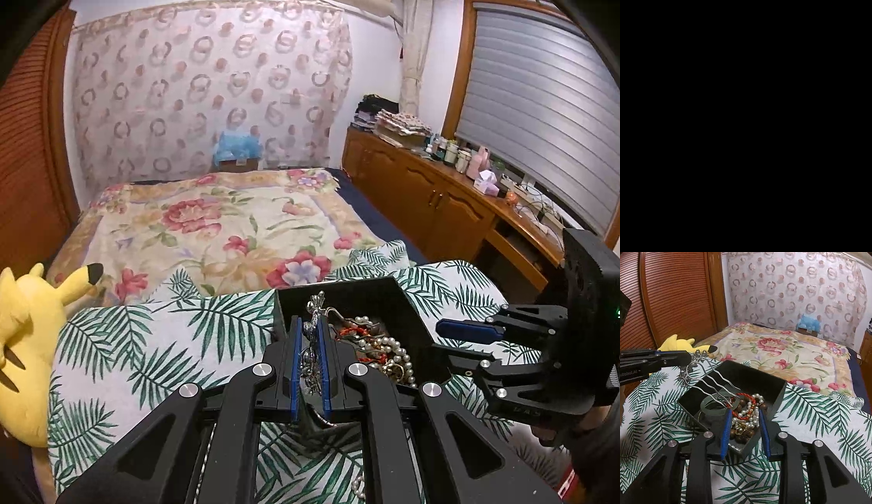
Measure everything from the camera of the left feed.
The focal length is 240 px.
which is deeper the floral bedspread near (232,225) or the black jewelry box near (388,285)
The floral bedspread sits farther back.

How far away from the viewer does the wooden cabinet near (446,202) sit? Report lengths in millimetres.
The camera is 1198 mm from the wooden cabinet near (446,202).

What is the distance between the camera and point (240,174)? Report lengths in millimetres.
Its depth is about 1199 mm.

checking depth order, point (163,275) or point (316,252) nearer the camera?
It's point (163,275).

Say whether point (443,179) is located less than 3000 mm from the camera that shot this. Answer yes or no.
yes

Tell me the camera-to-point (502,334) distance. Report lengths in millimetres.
I'd say 139 mm.

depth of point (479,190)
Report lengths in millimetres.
About 1027 mm.

